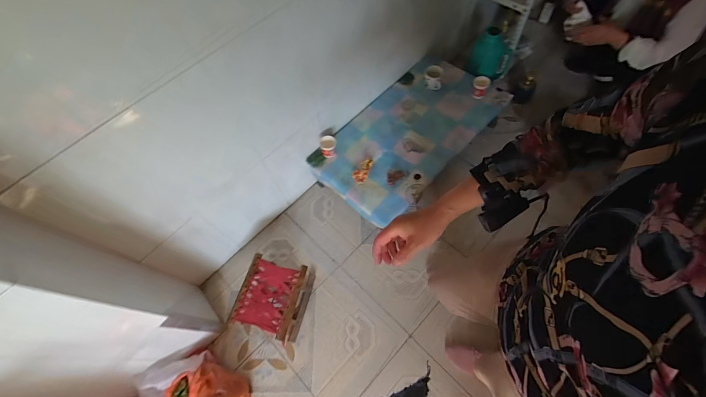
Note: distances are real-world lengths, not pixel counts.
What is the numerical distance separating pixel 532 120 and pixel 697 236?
171.5 cm

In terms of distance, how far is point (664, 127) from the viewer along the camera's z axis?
0.772 feet

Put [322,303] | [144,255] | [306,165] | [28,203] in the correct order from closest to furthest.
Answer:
[28,203] < [144,255] < [322,303] < [306,165]

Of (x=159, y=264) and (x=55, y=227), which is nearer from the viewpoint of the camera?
(x=55, y=227)

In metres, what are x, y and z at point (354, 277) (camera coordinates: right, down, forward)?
(0.005, 0.328, 1.304)

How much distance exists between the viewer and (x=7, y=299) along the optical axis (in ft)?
1.868

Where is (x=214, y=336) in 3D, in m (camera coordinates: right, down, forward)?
(-0.527, 0.525, 1.193)

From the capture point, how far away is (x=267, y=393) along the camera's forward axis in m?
1.141

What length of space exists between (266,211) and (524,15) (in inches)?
59.23

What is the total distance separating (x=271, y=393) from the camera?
1141 mm

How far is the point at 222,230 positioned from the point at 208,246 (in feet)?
0.263

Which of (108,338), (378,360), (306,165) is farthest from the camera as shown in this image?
(306,165)

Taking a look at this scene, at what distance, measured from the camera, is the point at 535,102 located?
5.240 ft

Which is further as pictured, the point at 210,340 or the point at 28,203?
the point at 210,340

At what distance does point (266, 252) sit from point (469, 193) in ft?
3.698

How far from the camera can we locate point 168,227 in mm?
1089

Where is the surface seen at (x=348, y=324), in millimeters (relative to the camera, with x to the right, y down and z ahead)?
(-17, 494, 1228)

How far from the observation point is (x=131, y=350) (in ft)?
3.014

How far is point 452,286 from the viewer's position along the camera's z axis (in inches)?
29.39

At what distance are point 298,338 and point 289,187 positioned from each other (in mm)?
641

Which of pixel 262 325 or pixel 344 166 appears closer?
pixel 262 325

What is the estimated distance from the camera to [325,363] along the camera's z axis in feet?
3.874

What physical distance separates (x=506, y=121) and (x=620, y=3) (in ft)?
1.935
